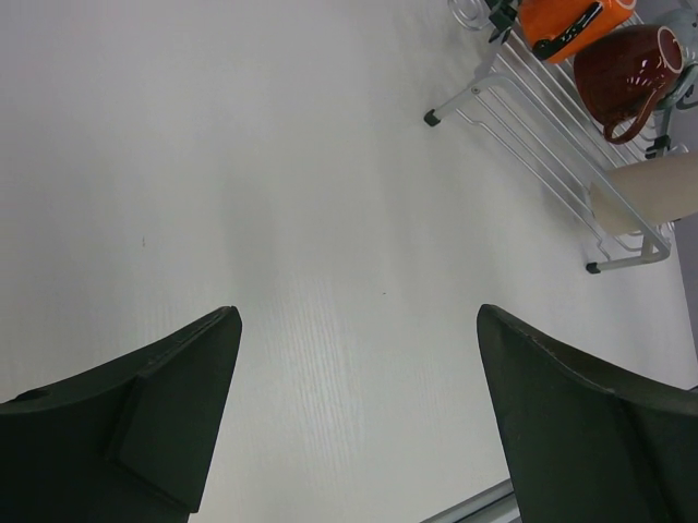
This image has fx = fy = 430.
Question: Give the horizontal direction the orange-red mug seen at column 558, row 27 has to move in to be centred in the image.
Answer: left

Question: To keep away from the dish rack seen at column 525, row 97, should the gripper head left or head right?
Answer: left

